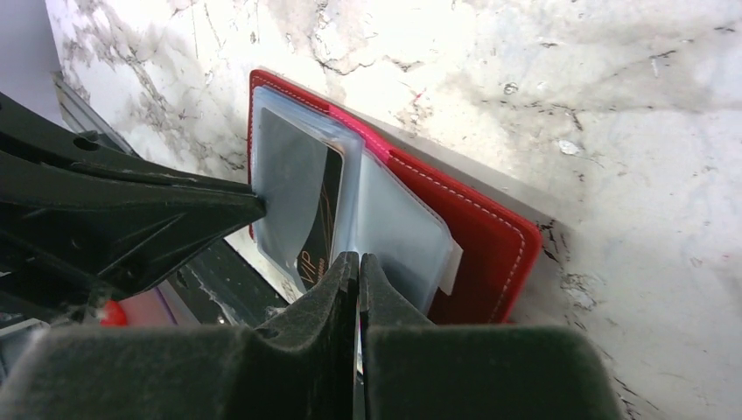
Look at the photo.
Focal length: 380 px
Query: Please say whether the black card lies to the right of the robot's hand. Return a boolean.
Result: False
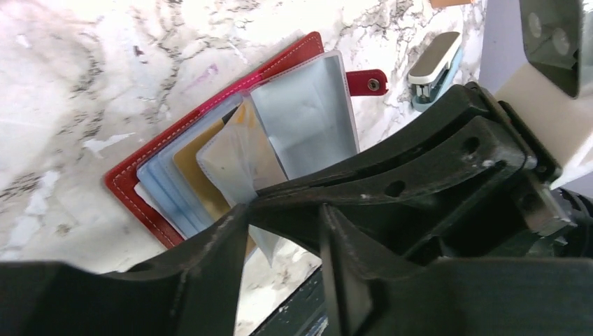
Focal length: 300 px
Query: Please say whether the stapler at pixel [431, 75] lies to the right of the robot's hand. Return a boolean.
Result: True
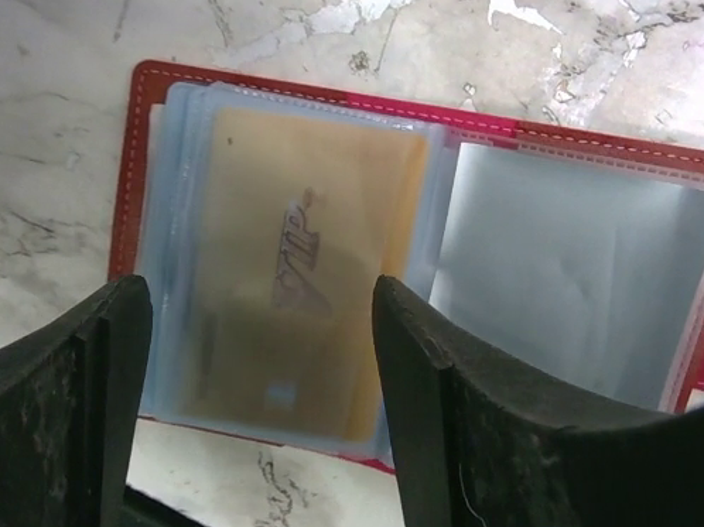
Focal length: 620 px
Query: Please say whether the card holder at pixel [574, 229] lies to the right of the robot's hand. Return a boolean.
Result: True
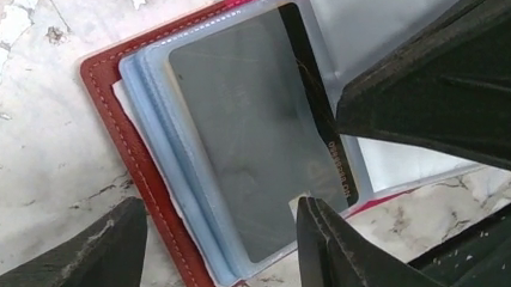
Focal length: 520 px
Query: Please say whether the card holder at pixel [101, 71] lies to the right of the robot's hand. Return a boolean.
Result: False
